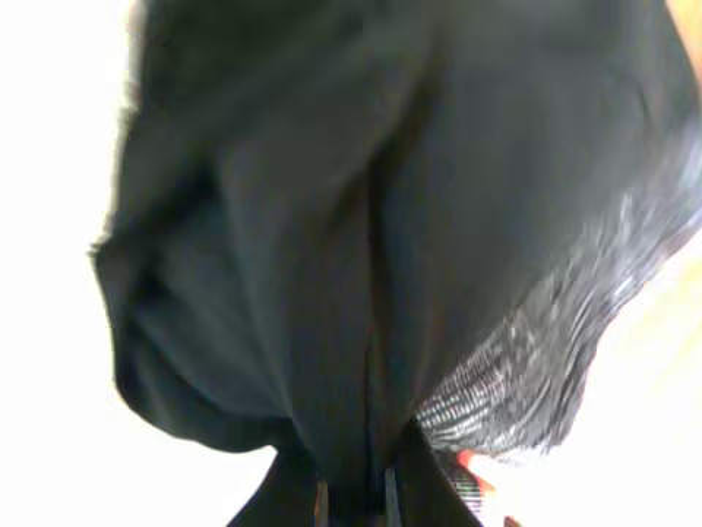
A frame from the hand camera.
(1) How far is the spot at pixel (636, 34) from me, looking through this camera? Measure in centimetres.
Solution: 19.8
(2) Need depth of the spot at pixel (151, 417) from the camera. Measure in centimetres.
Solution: 20.2
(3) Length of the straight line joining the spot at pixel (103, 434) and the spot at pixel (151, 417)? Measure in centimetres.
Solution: 2.5
